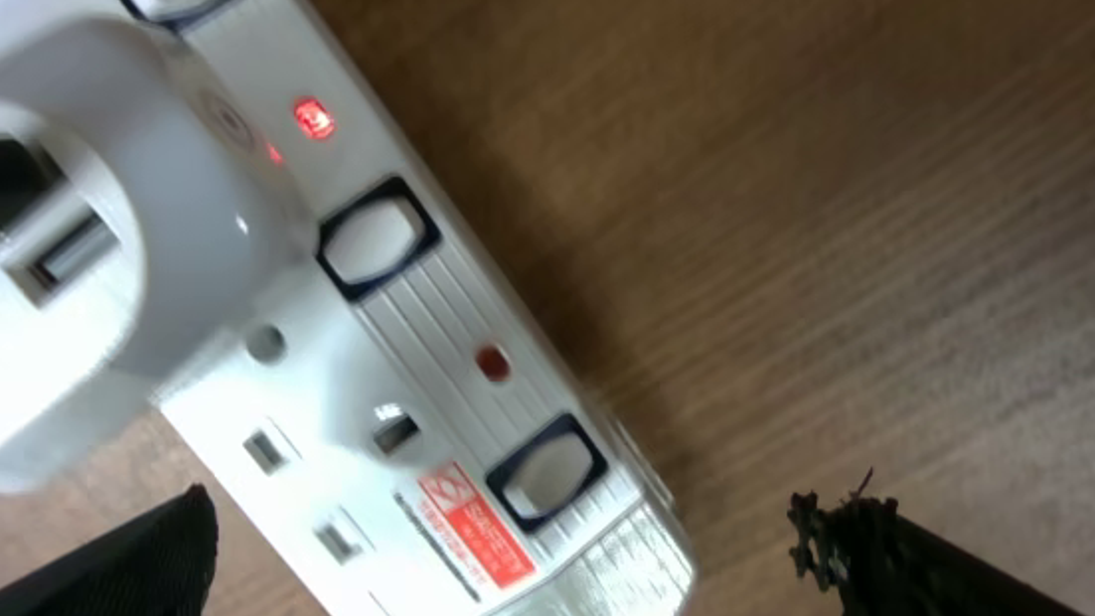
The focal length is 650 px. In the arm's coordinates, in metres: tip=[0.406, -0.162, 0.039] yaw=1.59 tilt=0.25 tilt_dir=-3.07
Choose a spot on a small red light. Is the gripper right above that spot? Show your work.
Small red light: pixel (314, 118)
Where the gripper would land: (528, 454)
Error right in the image ≈ -0.038 m
Error up in the image ≈ 0.061 m
Image right, in the arm's axes = (cos(yaw), sin(yaw)) = (cos(1.59), sin(1.59)) = (-0.019, 1.000)
Image up, in the arm's axes = (-sin(yaw), cos(yaw)) = (-1.000, -0.019)
Move = error right × image right + error up × image up = -0.038 × (-0.019, 1.000) + 0.061 × (-1.000, -0.019) = (-0.060, -0.039) m
New position = tip + move = (0.406, -0.162) + (-0.060, -0.039) = (0.346, -0.201) m
Length of the move = √((-0.060)² + (-0.039)²) = 0.072 m
Lined up (within 0.02 m)? 0.072 ≥ 0.02, so no
